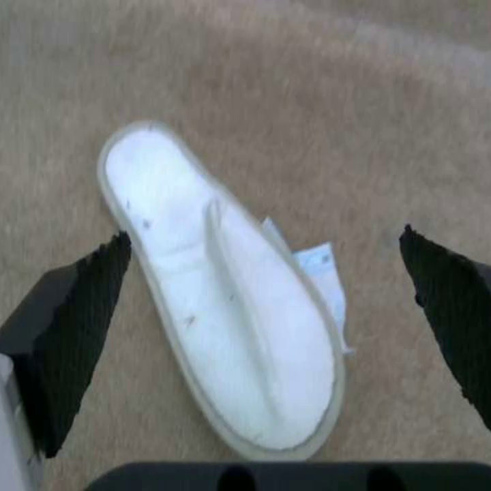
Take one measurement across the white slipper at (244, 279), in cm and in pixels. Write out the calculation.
Actual span ~ 11.6 cm
Edges: (161, 316), (292, 258)
Span in the image = sqrt((292 - 161)**2 + (316 - 258)**2) = 143 px
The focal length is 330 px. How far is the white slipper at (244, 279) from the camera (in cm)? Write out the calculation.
Depth = focal length * actual span / span in the image = 330 * 11.6 / 143 = 26.8 cm
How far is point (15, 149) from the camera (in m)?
0.32
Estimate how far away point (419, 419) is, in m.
0.27
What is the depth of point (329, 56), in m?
0.42
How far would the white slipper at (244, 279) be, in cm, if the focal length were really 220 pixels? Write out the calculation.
Depth = focal length * actual span / span in the image = 220 * 11.6 / 143 = 17.8 cm
